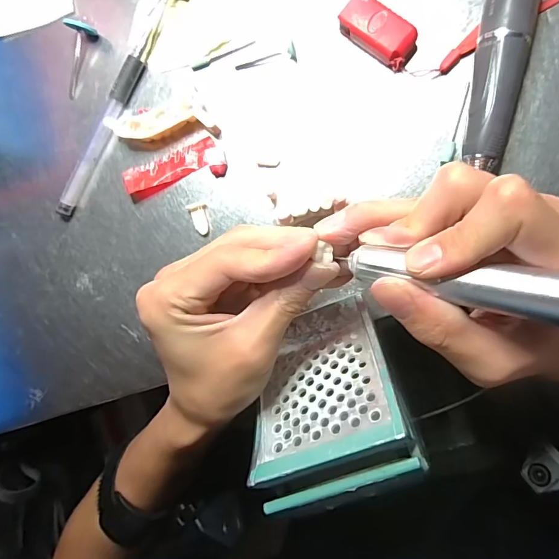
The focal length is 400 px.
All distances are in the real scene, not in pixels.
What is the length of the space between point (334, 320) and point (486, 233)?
0.12m

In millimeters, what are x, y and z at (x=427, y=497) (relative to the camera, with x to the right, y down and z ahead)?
(121, 174, 330)

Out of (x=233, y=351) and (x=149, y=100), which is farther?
(x=149, y=100)

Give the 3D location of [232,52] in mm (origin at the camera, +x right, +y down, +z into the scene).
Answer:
(-30, -146, 249)

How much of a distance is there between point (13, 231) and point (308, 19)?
0.24 metres

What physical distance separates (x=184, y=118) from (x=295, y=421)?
0.18m

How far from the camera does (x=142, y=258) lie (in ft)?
0.88

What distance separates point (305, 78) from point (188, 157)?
0.291 feet

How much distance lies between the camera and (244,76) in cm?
24.5

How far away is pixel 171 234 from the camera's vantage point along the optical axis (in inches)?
10.35

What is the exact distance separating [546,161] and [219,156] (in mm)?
192

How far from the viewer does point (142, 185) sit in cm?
25.6

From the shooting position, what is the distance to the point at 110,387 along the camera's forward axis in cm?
28.2

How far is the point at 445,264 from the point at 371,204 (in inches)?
1.81

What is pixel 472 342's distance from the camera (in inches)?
5.99

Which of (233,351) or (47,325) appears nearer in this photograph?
(233,351)

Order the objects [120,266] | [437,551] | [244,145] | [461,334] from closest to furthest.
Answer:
1. [461,334]
2. [244,145]
3. [120,266]
4. [437,551]

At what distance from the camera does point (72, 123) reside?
0.906 feet

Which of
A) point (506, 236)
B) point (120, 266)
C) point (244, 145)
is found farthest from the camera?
point (120, 266)

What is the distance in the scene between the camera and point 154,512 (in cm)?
27.6

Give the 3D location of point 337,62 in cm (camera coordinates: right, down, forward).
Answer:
(3.6, -13.5, 23.5)

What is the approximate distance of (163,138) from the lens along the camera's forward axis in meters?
0.26

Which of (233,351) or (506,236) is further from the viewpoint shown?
(233,351)
